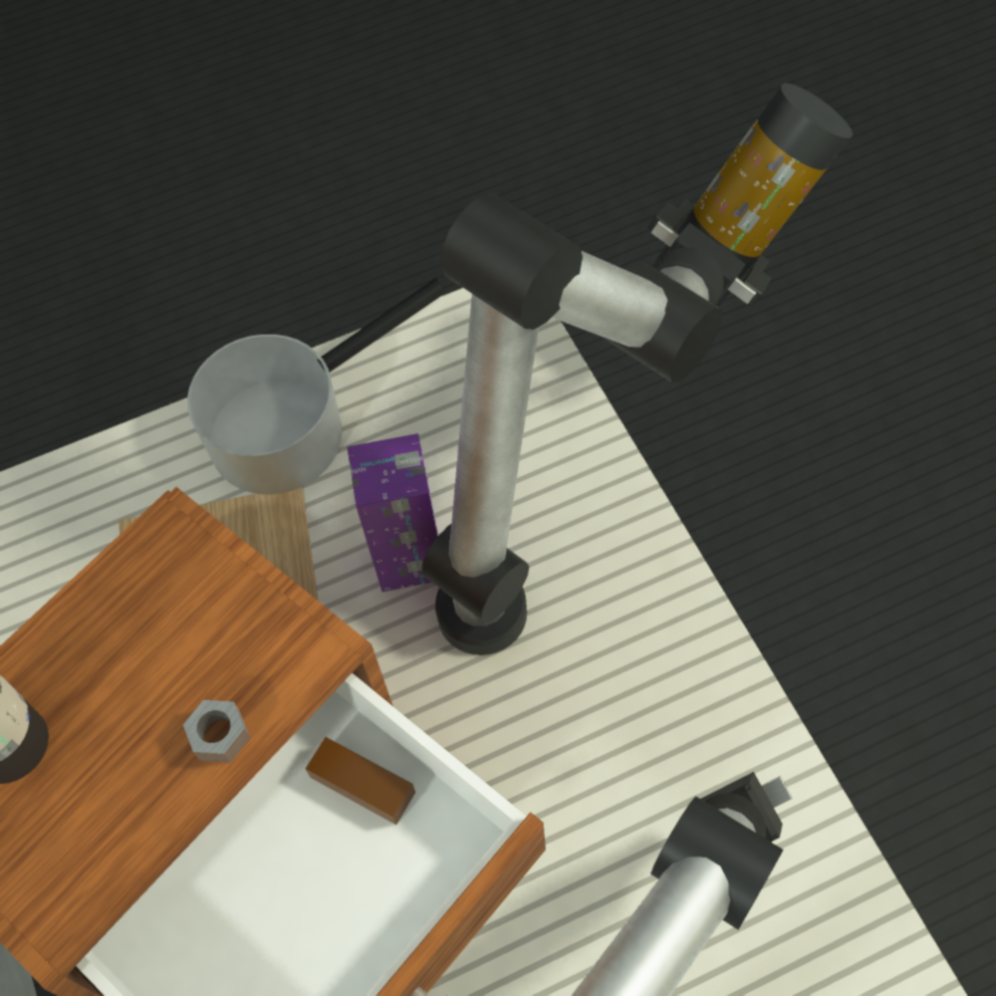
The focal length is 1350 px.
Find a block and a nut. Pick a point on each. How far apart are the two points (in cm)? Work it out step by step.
Block: at (361, 780), depth ≈ 101.9 cm
Nut: at (207, 717), depth ≈ 96.7 cm
Difference in the image plane ≈ 11.9 cm
Depth difference = 101.9 - 96.7 = 5.2 cm
Straight-line distance = sqrt(difference in the image plane^2 + depth difference^2) = sqrt(11.9^2 + 5.2^2) = 13.0 cm
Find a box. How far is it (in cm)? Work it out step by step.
Position in the image: (393, 508)
Opposite edges: (360, 520), (433, 506)
Size in the image = sqrt((433 - 360)^2 + (520 - 506)^2) = 74 px
Real size ≈ 7.6 cm
Distance from the camera = focal length * real size / size in the image = 1350 * 7.6 / 74 = 138.6 cm
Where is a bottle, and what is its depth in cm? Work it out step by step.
Position in the image: (769, 174)
Opposite edges: (732, 154), (799, 203)
Size in the image = sqrt((799 - 732)^2 + (203 - 154)^2) = 83 px
Real size ≈ 8.6 cm
Distance from the camera = focal length * real size / size in the image = 1350 * 8.6 / 83 = 139.9 cm
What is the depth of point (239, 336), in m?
2.79
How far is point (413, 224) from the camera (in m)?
2.92
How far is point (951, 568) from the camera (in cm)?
245.5
